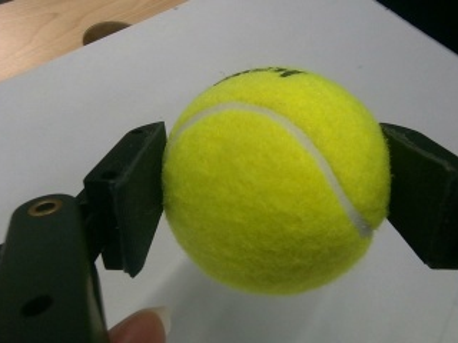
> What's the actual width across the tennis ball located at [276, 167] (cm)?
6.8
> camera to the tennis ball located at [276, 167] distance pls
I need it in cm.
7.8
